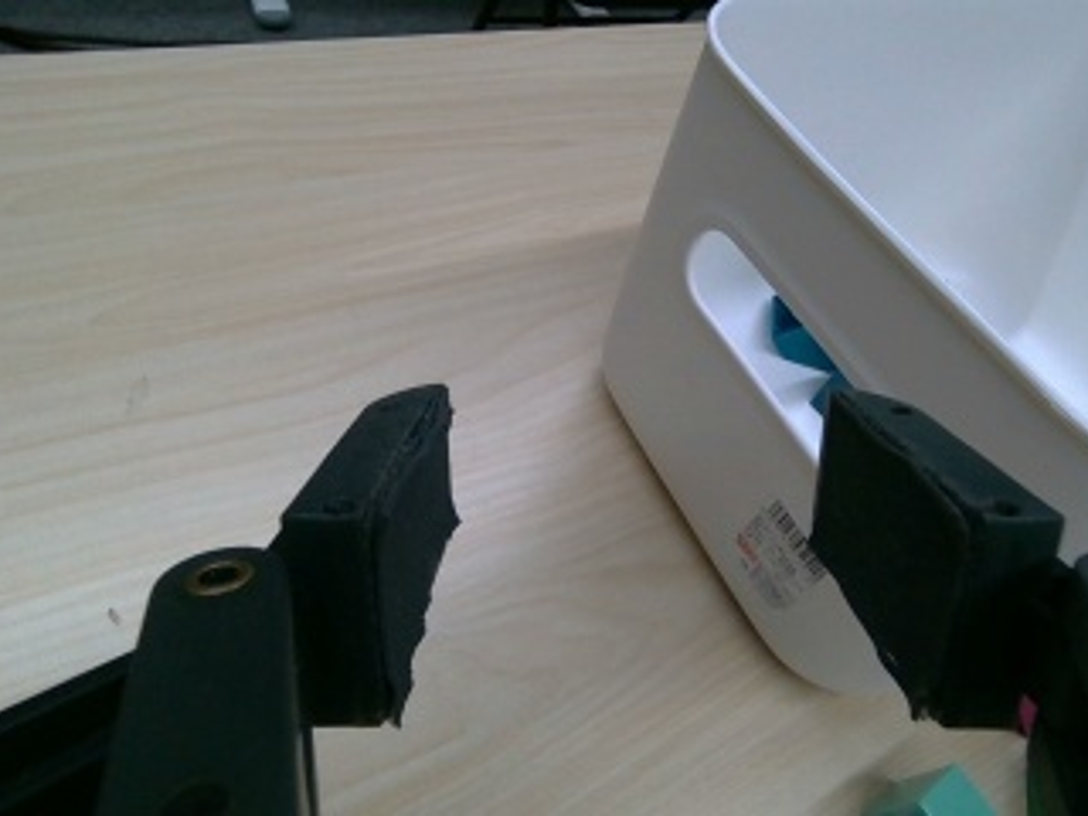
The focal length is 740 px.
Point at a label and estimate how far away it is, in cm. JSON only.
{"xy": [783, 566], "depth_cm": 22.0}
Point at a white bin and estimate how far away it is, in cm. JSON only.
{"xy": [916, 137], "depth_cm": 30.8}
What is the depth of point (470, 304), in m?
0.32
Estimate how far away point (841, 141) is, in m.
0.29
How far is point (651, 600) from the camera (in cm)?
25.5
